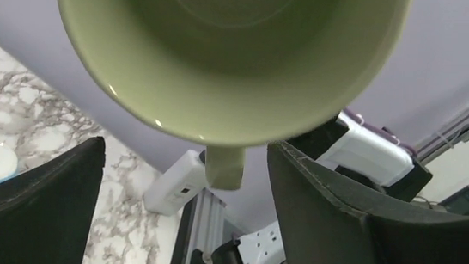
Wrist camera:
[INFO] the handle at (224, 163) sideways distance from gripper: right 1.6 centimeters
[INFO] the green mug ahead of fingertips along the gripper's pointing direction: 4.9 centimeters
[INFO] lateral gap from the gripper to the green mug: right 2.3 centimeters
